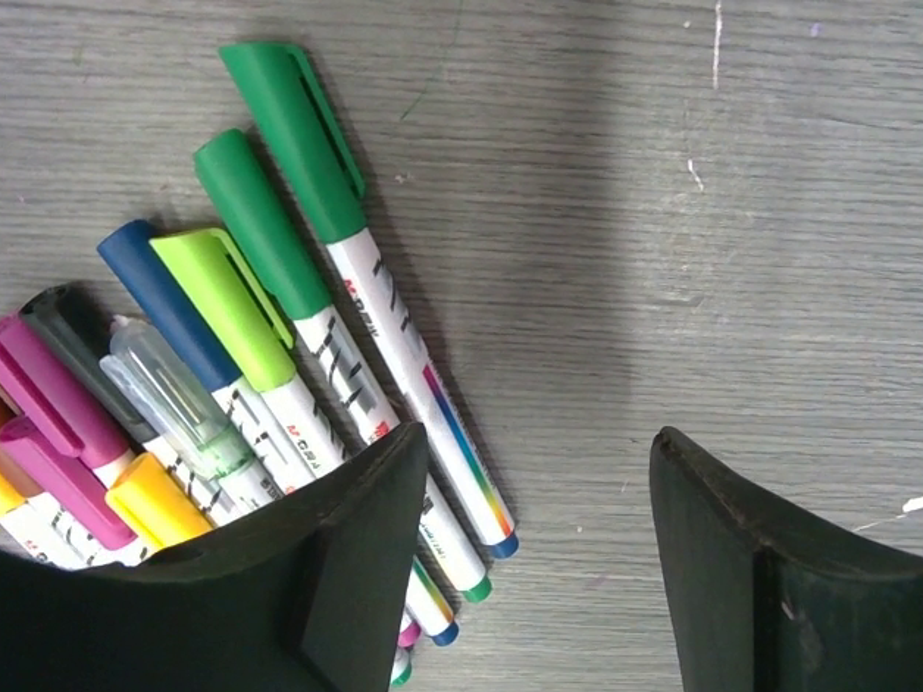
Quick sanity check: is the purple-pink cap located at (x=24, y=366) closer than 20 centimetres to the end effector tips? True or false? True.
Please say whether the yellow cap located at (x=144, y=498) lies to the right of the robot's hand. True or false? False.
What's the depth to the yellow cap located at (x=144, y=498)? 16.0 centimetres.
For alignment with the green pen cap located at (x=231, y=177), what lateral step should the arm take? Left by 6.2 centimetres.
